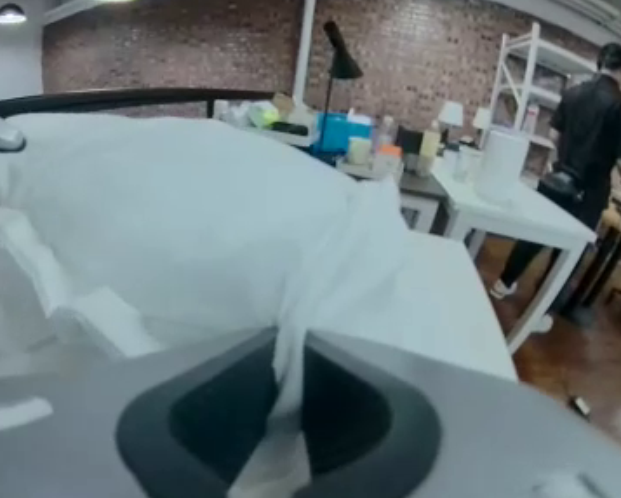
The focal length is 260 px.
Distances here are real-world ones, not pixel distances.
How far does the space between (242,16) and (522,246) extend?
353.2 centimetres

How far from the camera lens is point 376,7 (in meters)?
2.02

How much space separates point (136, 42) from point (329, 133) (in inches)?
152.58

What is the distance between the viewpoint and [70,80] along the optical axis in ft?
9.97

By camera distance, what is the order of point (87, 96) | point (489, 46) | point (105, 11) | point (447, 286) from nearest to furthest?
point (447, 286), point (87, 96), point (489, 46), point (105, 11)

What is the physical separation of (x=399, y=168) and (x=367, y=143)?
6.22 inches

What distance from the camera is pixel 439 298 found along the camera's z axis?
379mm

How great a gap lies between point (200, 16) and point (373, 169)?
11.116 ft

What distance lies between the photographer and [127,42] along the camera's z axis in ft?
8.49

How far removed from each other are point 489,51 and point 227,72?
3.07 meters

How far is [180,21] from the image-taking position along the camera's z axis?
236.8cm

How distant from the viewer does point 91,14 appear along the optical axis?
236.3cm

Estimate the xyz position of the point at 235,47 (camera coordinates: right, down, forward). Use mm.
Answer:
(-875, -2398, 2484)

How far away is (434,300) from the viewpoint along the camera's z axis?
37.6 centimetres

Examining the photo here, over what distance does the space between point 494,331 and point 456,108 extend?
2157mm

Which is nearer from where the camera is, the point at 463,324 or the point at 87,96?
the point at 463,324

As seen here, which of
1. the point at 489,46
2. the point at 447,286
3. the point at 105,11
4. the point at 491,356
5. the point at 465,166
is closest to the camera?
the point at 491,356

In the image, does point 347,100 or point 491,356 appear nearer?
point 491,356

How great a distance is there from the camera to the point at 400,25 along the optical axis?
2079 mm

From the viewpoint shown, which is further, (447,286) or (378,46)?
(378,46)

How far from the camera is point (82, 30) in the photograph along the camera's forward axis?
8.253ft

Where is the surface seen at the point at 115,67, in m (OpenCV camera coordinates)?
(-3.055, -2.759, 2.808)

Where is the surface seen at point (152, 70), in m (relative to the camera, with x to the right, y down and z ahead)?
(-2.251, -2.485, 2.770)
